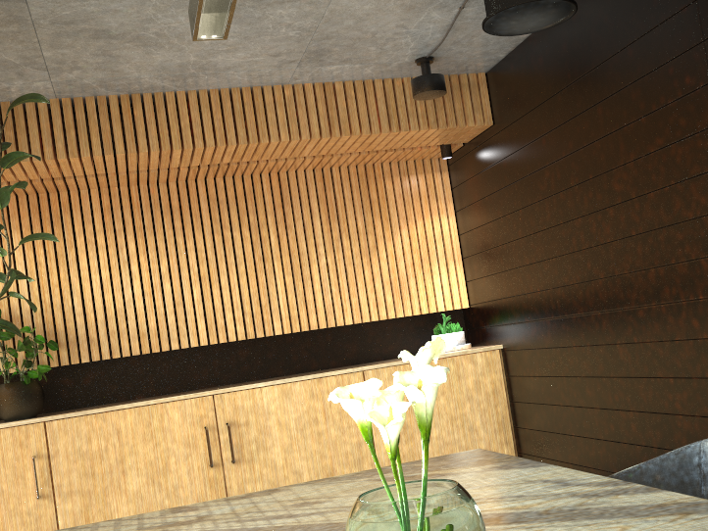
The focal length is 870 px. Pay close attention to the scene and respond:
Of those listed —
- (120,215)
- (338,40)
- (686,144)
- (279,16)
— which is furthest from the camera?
(120,215)

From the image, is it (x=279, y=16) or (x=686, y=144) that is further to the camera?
(x=279, y=16)

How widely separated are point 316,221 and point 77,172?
208 centimetres

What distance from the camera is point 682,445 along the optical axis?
16.5ft

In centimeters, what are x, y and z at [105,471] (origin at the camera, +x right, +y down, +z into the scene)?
(-186, 155, 655)

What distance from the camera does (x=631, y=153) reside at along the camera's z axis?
205 inches

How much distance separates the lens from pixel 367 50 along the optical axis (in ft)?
20.2

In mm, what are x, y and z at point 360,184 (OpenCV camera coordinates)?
(60, -734, 7931)

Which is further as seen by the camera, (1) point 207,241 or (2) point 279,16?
(1) point 207,241

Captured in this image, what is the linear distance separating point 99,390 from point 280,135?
269cm

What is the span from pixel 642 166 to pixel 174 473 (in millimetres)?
4088

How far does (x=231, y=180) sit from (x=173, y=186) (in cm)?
50

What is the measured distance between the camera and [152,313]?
7360mm

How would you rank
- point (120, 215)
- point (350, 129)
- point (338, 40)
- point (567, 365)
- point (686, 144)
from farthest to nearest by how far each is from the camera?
point (120, 215)
point (350, 129)
point (567, 365)
point (338, 40)
point (686, 144)

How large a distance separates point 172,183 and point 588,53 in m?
3.70

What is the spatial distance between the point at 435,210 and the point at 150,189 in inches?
101

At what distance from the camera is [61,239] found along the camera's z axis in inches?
286

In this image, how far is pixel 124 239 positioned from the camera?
24.2 feet

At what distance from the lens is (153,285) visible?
24.2 ft

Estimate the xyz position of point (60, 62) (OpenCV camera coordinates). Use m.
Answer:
(-1.84, -1.28, 5.59)

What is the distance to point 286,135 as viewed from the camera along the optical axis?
6639mm

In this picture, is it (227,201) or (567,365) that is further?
(227,201)

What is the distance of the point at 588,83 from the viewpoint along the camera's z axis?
5.59 meters
